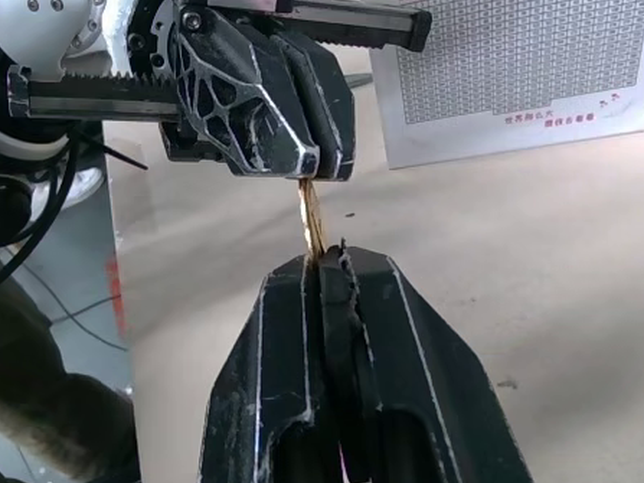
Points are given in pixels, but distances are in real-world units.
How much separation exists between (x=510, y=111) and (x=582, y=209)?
0.070 meters

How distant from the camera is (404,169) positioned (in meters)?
0.386

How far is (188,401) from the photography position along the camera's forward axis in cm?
27.5

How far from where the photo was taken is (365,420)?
2.53 inches

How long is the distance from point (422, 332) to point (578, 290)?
0.254 m

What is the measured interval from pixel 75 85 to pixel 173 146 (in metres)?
0.034

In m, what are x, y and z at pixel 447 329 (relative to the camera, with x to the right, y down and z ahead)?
(0.015, 0.011, 0.071)

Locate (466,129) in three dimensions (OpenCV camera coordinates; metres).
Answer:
(0.087, -0.069, 0.356)

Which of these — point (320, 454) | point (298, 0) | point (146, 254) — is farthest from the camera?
point (146, 254)

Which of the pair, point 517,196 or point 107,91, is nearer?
point 107,91

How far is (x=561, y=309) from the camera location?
28.7cm

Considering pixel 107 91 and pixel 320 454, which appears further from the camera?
pixel 107 91

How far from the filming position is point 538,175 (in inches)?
14.39

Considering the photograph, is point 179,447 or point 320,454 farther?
point 179,447

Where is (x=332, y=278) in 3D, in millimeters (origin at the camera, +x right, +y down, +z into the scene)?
(1, 5, 78)

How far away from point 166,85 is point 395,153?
0.226 m

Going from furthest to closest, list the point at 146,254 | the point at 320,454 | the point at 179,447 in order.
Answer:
the point at 146,254
the point at 179,447
the point at 320,454

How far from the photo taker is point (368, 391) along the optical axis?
65 millimetres

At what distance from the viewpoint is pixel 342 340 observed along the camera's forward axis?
0.236ft

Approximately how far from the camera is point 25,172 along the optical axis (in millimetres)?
309

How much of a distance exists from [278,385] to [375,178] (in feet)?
1.069

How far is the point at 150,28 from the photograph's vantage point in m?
0.167

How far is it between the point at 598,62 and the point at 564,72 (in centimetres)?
1.7
